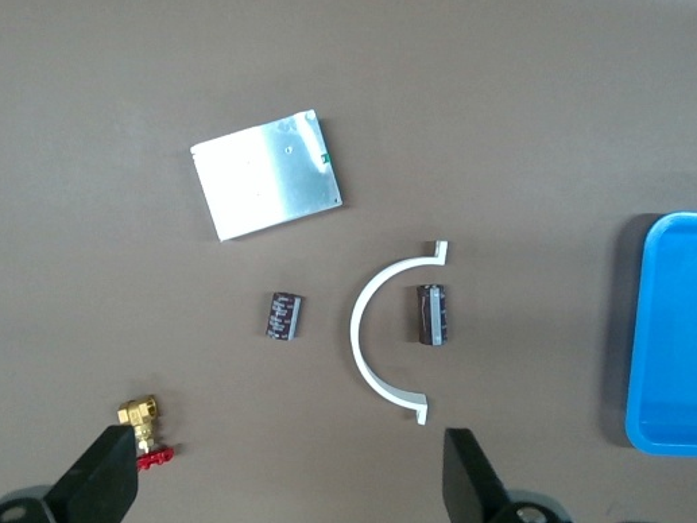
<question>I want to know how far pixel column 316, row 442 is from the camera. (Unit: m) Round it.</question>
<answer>roughly 0.59 meters</answer>
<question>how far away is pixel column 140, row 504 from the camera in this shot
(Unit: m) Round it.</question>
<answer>roughly 0.59 meters</answer>
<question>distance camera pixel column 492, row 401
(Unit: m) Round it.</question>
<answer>roughly 0.60 meters</answer>
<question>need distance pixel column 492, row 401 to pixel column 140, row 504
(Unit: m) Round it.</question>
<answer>roughly 0.42 meters</answer>
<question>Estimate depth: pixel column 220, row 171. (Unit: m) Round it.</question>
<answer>roughly 0.52 meters</answer>
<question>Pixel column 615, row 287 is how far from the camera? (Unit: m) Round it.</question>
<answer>roughly 0.59 meters</answer>
